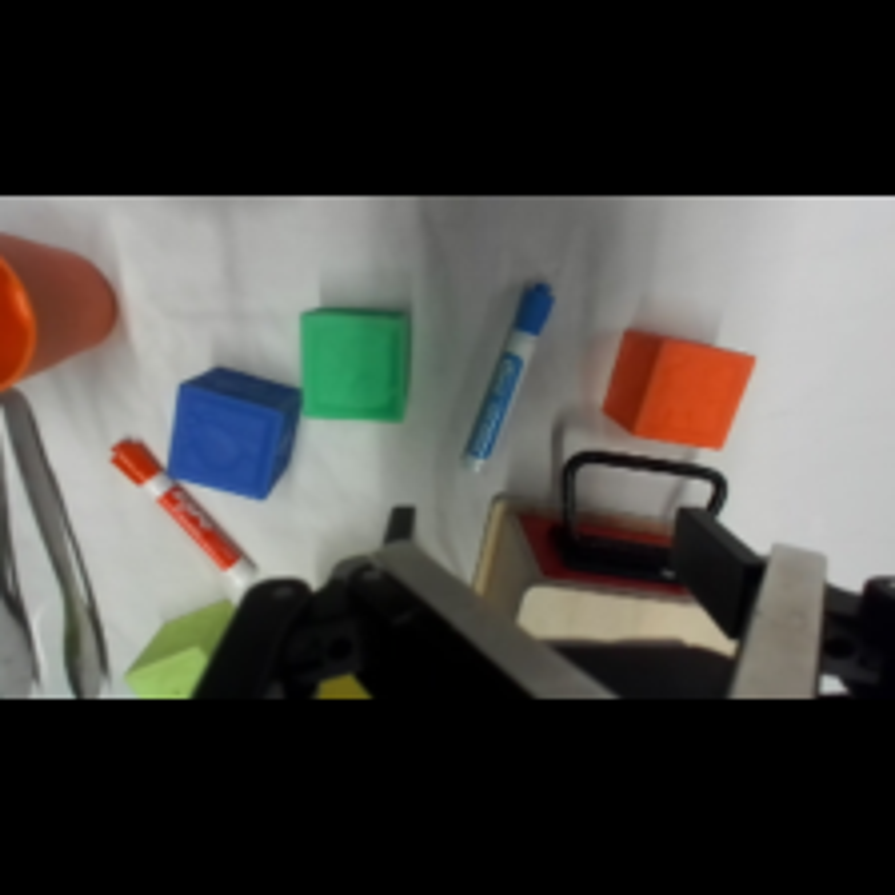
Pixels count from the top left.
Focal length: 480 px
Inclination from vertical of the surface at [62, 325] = 10°
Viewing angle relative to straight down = 18°
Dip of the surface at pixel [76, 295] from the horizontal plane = 82°
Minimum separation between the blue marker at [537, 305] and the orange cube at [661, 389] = 48 mm
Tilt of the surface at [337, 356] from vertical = 87°
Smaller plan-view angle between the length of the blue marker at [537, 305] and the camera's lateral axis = 70°
